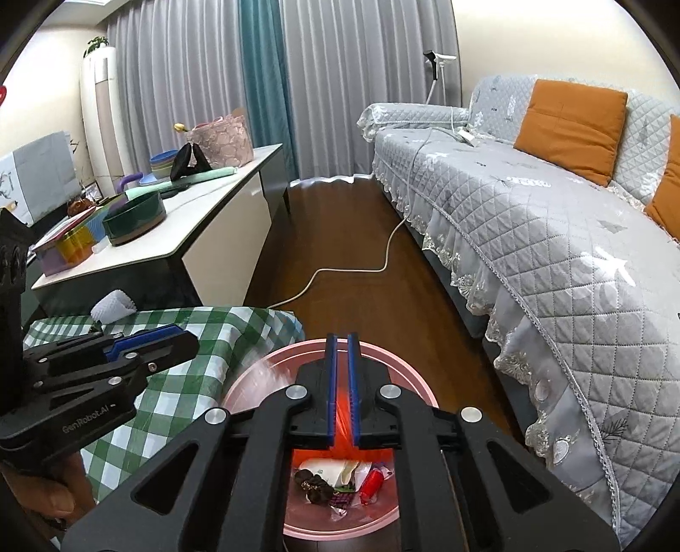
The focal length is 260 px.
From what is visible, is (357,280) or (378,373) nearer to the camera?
(378,373)

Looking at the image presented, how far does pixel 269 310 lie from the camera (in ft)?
1.408

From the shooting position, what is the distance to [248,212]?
0.661 m

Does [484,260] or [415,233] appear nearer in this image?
[484,260]

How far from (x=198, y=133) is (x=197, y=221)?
0.536m

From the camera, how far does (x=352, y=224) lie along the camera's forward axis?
1.252 metres

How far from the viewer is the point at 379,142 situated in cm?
127.0

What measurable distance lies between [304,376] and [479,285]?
1.575 feet

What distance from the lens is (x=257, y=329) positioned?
370 mm

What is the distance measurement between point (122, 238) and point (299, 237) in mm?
868

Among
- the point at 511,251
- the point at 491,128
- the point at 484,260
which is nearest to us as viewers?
the point at 511,251

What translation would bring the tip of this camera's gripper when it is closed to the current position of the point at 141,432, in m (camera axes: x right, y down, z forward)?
(-0.221, 0.134, 0.058)

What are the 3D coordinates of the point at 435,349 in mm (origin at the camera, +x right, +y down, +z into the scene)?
(244, 180, 619)

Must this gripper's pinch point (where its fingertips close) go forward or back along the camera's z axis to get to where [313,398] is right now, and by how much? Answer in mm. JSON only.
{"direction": "back", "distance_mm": 50}

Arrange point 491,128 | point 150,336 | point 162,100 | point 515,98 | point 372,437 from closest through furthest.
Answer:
point 372,437, point 150,336, point 515,98, point 491,128, point 162,100

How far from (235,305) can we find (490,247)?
20.64 inches

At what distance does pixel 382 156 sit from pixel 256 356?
122.3 cm

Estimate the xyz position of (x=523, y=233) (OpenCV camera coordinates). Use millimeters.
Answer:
(286, -71, 330)

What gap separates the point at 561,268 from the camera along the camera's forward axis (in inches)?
9.94

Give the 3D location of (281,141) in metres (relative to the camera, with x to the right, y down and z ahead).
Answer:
(-0.449, -1.064, 1.780)

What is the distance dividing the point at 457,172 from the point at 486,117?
3.574 ft

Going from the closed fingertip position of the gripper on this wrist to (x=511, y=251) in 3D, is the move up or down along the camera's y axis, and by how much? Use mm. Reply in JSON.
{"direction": "up", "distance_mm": 83}

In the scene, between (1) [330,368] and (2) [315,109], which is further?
(2) [315,109]

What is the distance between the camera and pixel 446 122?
1.309 meters

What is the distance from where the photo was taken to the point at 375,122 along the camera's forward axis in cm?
131.7

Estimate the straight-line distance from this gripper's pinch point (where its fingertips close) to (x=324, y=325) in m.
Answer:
0.607
